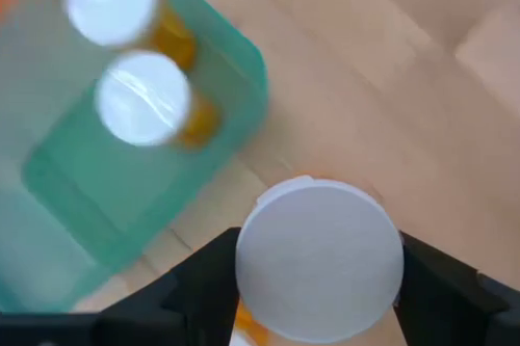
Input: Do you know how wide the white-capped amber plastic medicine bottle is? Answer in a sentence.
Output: From the image, the width of the white-capped amber plastic medicine bottle is estimated at 4.4 cm.
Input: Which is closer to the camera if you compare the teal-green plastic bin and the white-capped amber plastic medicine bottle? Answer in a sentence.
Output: The nearer to the camera, of the teal-green plastic bin and the white-capped amber plastic medicine bottle, is the white-capped amber plastic medicine bottle.
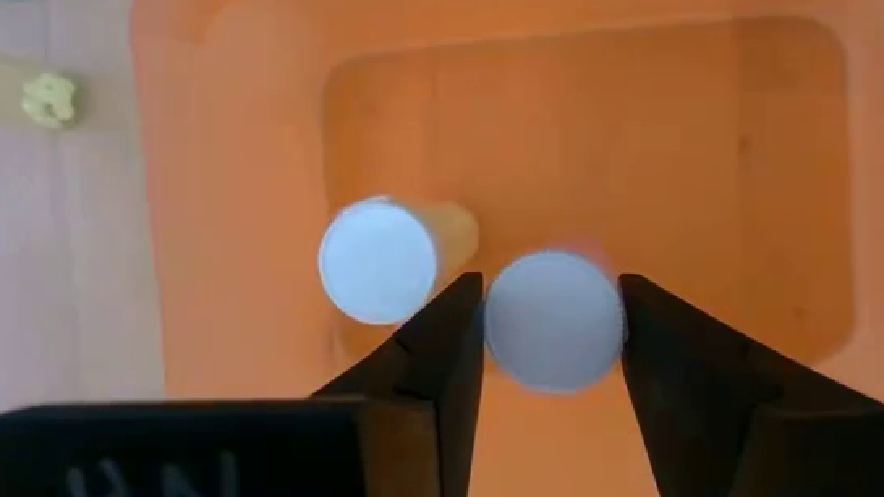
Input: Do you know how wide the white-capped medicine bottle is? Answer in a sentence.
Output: From the image, the width of the white-capped medicine bottle is estimated at 2.5 cm.
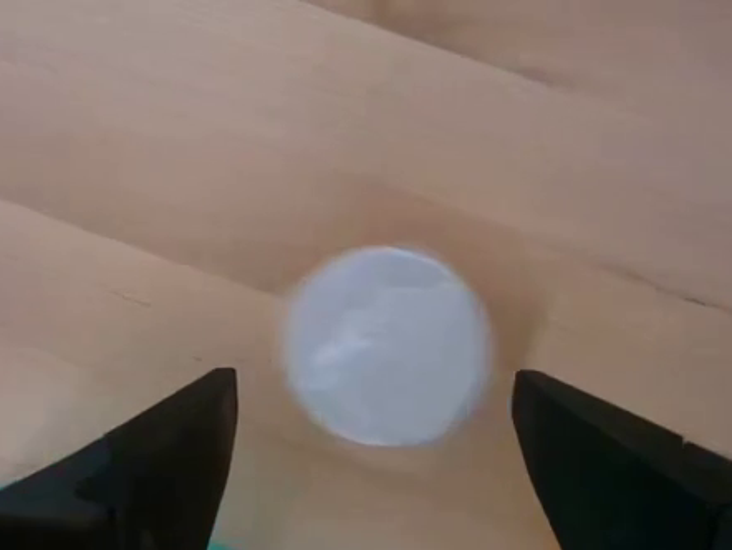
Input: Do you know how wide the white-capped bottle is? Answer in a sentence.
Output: From the image, the width of the white-capped bottle is estimated at 4.6 cm.
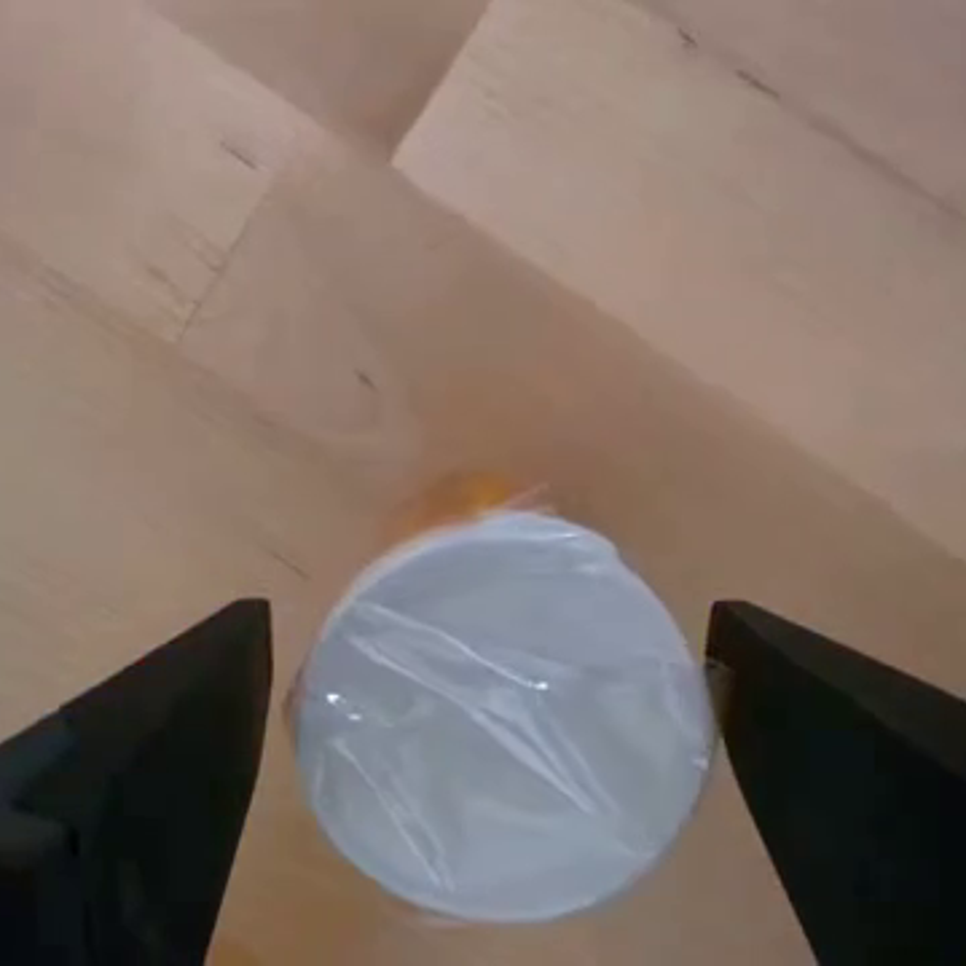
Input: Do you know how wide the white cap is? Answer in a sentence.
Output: From the image, the width of the white cap is estimated at 4.4 cm.
